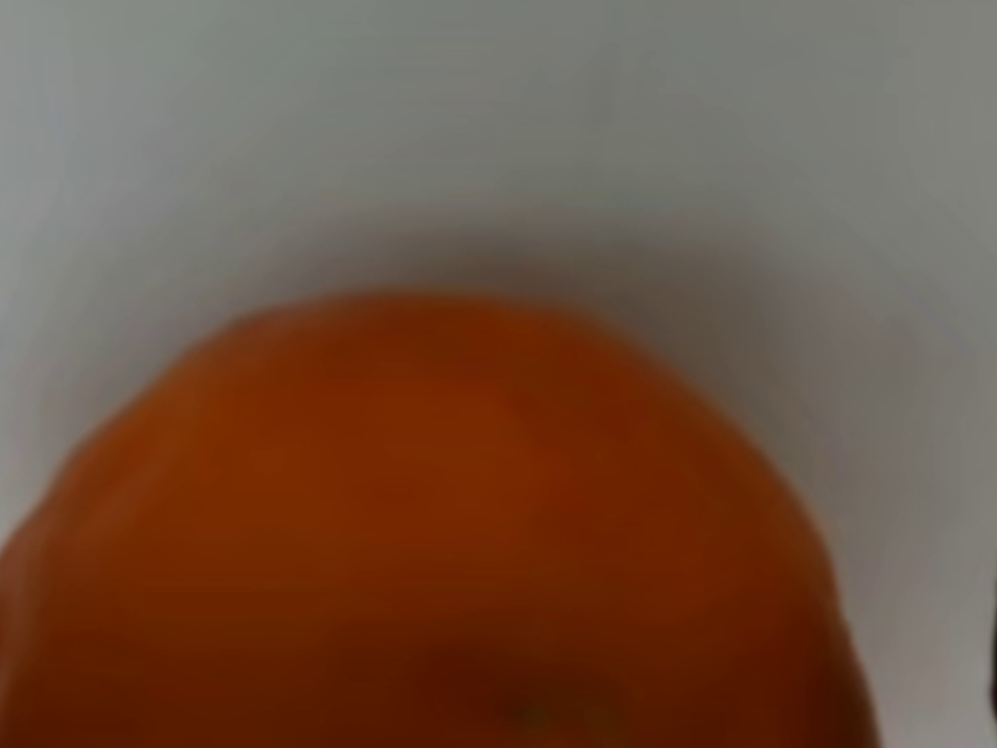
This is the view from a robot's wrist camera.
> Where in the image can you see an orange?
[404, 576]
